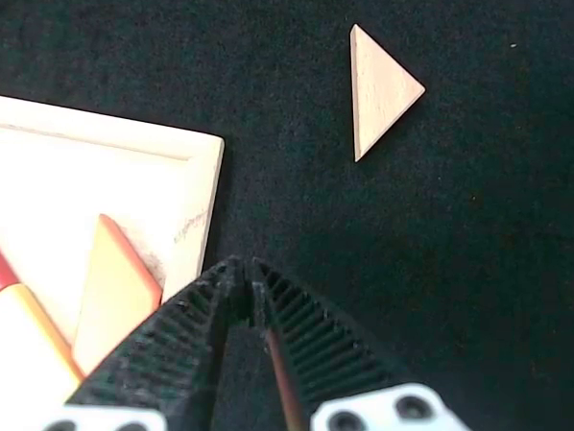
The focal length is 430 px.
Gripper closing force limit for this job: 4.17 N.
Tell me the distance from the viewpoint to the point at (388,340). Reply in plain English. Around 15.6 centimetres.
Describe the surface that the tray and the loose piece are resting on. They are resting on a dark, black cloth-like surface.
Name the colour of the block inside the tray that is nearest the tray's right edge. Orange
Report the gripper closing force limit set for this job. The gripper closing force limit is 4.17 N.
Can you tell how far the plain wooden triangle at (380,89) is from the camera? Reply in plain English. That's 15.4 centimetres.
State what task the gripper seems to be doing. Sorting shaped blocks into a tray
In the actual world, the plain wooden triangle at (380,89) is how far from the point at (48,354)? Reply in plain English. Somewhere around 14.6 centimetres.
